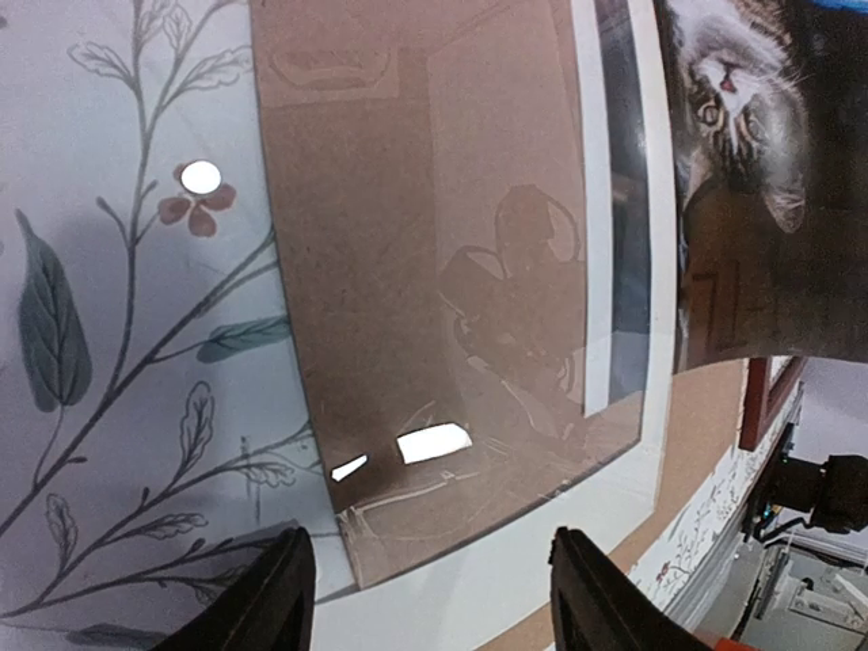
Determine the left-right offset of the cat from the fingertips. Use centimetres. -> 16 cm right
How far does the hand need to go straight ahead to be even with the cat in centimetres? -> 15 cm
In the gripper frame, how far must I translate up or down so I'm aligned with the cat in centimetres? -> 13 cm up
